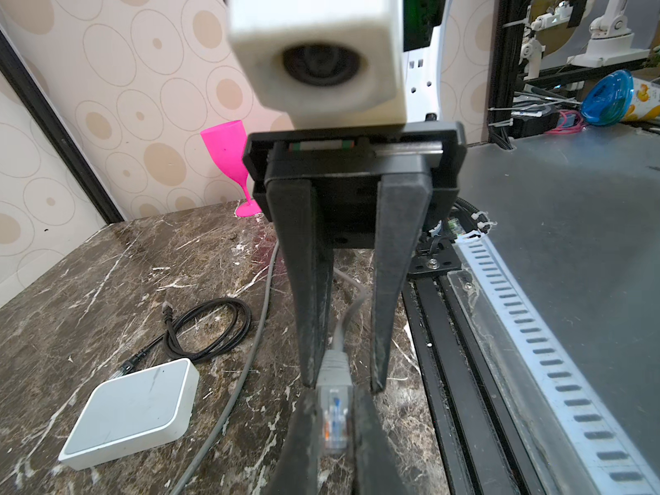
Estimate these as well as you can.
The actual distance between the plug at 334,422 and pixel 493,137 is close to 0.72 m.
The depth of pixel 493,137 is 0.63 m.
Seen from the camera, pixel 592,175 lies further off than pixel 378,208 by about 0.34 m.
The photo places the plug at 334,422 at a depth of 0.08 m.
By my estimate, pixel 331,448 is 0.08 m from the camera.
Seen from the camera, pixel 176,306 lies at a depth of 0.41 m.
